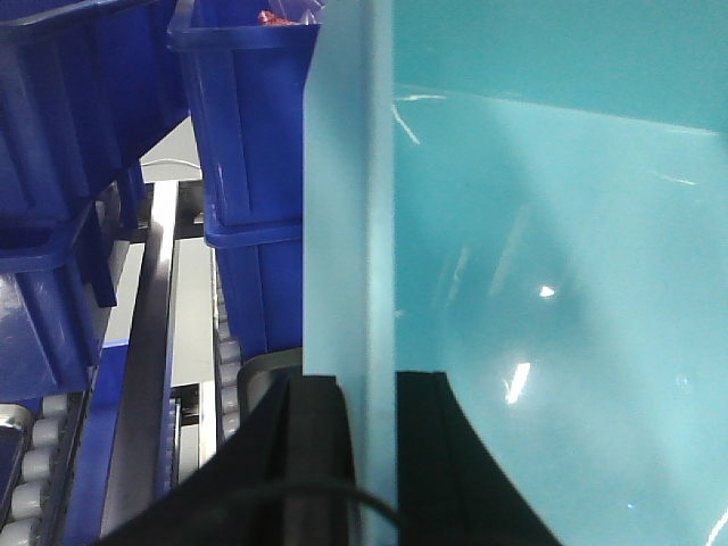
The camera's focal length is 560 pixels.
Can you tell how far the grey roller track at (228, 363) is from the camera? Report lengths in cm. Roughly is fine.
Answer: The camera is 62 cm from the grey roller track at (228, 363).
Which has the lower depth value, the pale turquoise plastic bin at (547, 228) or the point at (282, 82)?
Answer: The pale turquoise plastic bin at (547, 228) is nearer.
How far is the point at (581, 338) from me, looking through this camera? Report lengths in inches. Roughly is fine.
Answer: Estimated at 9 in.
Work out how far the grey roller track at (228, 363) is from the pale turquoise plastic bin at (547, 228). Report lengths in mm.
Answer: That's roughly 469 mm.
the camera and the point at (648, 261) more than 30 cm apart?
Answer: No.
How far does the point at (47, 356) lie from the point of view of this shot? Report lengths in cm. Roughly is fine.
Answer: The depth is 52 cm.
